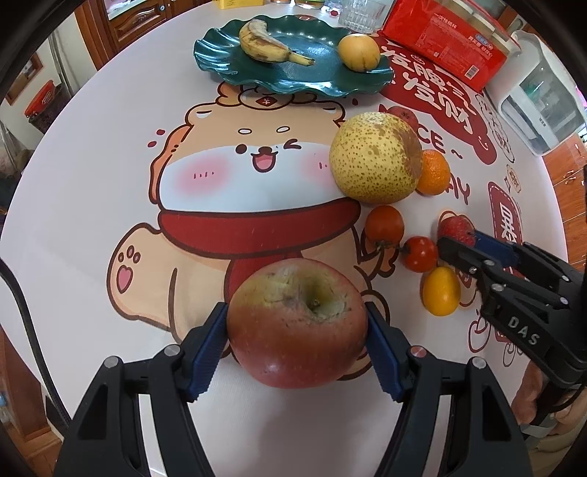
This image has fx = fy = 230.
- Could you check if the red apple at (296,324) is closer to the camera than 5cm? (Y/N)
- N
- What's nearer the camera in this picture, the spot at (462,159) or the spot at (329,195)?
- The spot at (329,195), by the look of it.
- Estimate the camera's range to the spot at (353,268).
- 15.2cm.
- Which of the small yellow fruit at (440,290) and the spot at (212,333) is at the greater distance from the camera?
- I'd go with the small yellow fruit at (440,290).
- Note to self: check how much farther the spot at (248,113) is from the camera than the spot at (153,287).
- The spot at (248,113) is 4.3cm farther back.
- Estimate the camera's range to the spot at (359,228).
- Approximately 16.0cm.
